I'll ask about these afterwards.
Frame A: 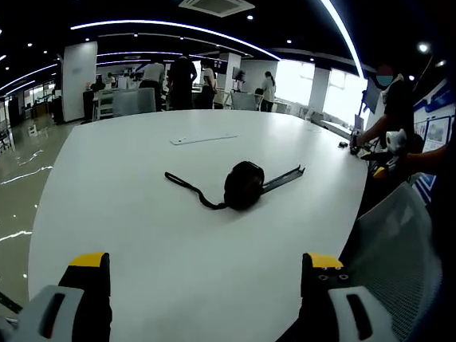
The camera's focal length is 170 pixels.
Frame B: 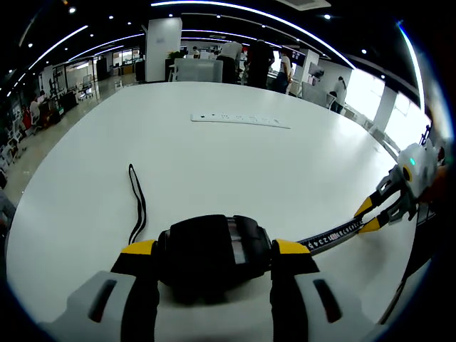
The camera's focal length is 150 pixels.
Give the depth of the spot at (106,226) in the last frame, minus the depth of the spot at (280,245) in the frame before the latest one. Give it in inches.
-4.8 inches
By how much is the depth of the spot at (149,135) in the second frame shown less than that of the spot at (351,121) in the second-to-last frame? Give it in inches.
151.4 inches
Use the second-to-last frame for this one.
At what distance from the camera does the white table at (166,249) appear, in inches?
approx. 8.6 inches
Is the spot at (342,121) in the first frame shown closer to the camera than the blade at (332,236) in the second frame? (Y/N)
N
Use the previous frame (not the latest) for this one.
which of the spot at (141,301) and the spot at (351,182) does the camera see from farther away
the spot at (351,182)
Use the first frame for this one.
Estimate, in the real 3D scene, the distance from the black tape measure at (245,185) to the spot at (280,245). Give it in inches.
approx. 5.1 inches
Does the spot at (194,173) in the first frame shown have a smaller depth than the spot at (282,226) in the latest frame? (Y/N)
N
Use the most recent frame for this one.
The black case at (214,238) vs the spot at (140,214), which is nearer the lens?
the black case at (214,238)
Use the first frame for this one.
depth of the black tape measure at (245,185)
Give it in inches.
approx. 12.4 inches
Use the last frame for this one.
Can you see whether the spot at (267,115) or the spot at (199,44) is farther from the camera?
the spot at (199,44)
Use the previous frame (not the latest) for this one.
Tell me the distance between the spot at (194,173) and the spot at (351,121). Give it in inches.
approx. 225.9 inches
